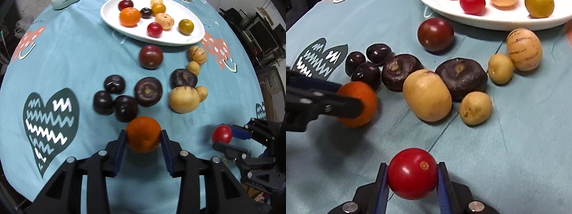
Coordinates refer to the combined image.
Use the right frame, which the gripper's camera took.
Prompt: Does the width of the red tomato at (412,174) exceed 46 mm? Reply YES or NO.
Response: NO

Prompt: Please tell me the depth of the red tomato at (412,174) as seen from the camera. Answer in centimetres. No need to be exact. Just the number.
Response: 11

